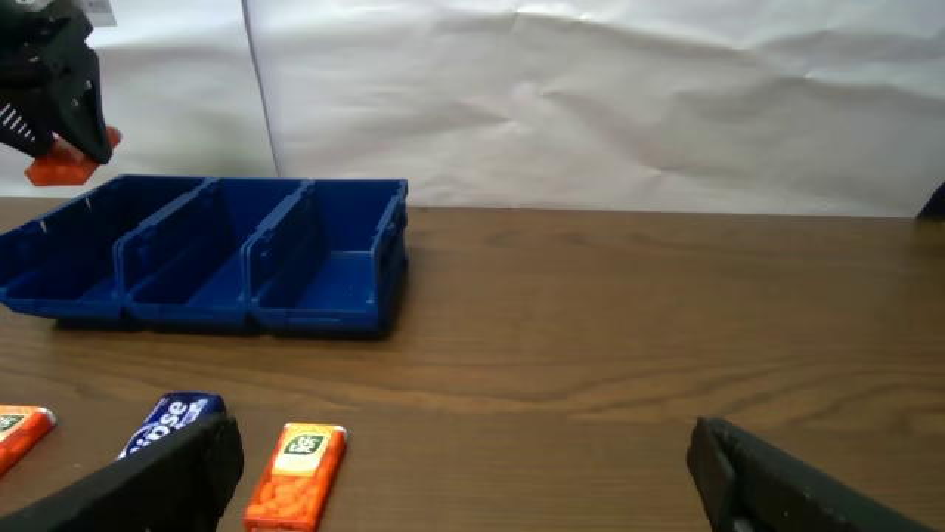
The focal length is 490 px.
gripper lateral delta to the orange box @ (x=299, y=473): Left: 10 centimeters.
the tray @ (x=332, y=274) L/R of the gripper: Left.
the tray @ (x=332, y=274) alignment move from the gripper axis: Left: 14 centimeters, down: 15 centimeters.
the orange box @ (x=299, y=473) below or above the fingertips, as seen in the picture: Below.
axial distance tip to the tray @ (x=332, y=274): 33 centimeters.
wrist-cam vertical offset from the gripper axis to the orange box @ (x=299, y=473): Down: 15 centimeters.
